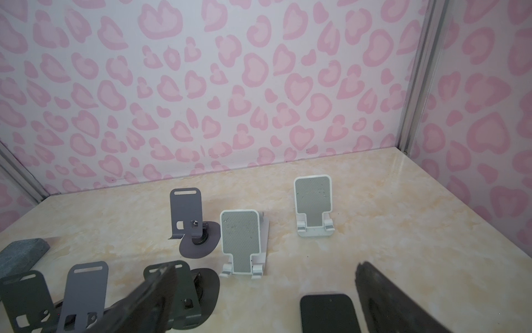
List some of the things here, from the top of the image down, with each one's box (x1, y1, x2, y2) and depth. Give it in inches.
white phone stand: [294, 175, 335, 237], 13.1 in
dark gray phone stand: [169, 188, 220, 259], 14.9 in
white phone stand: [219, 210, 269, 279], 11.6 in
dark gray phone stand: [143, 260, 220, 330], 9.7 in
dark gray phone stand: [57, 261, 108, 333], 9.1 in
black smartphone: [300, 294, 360, 333], 9.6 in

